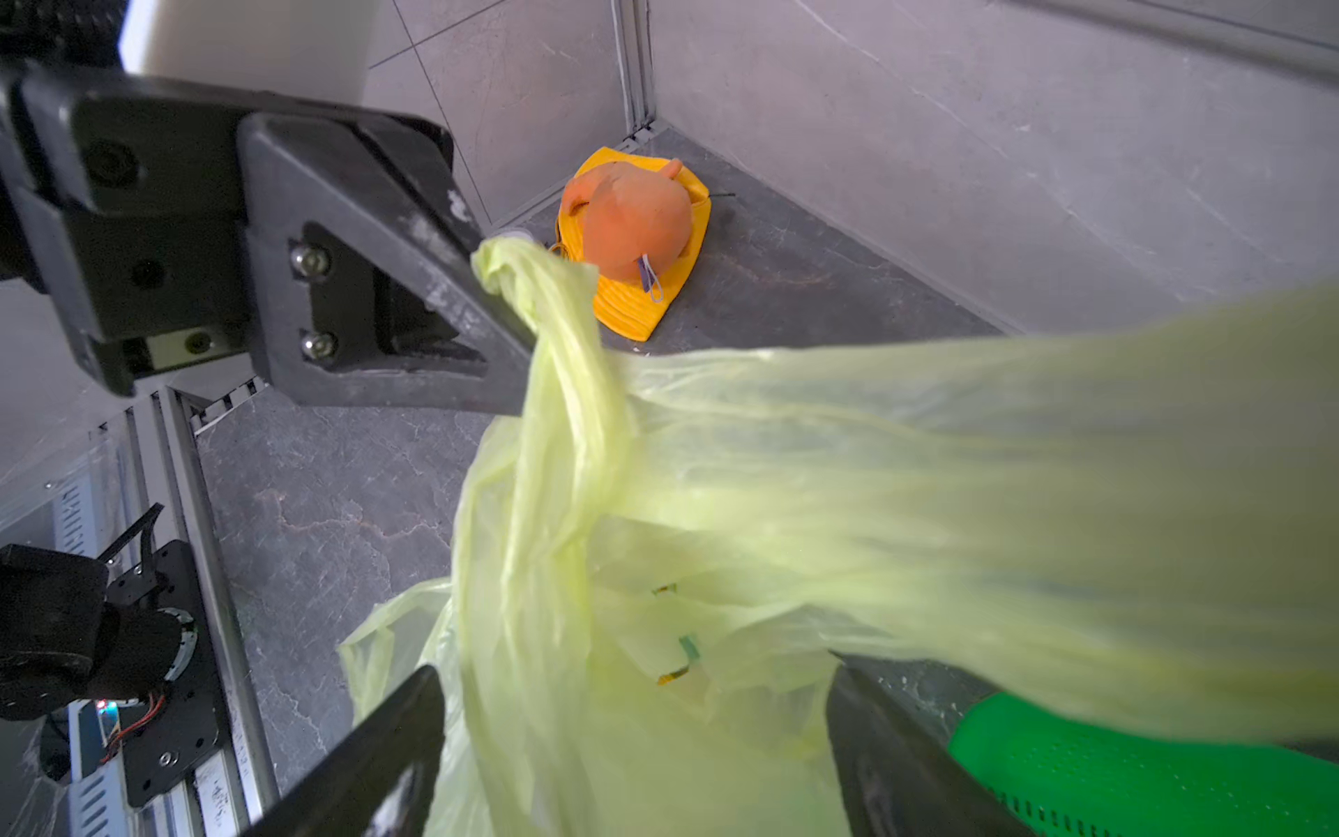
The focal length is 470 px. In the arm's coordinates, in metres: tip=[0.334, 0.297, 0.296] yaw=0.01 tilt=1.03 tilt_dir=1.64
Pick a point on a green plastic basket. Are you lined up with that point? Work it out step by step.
Green plastic basket: pixel (1085, 780)
Where the gripper would land, going straight down: (688, 723)
Error right in the image ≈ 0.224 m
Error up in the image ≈ -0.025 m
Image right, in the arm's axes = (cos(yaw), sin(yaw)) = (cos(0.01), sin(0.01)) = (1.000, 0.010)
Image up, in the arm's axes = (-sin(yaw), cos(yaw)) = (-0.010, 1.000)
Move = error right × image right + error up × image up = 0.224 × (1.000, 0.010) + (-0.025) × (-0.010, 1.000) = (0.224, -0.023) m
New position = tip + move = (0.334, 0.297) + (0.224, -0.023) = (0.558, 0.274) m
Length of the move = √(0.224² + (-0.023)²) = 0.225 m
Lined up (within 0.02 m)? 0.225 ≥ 0.02, so no
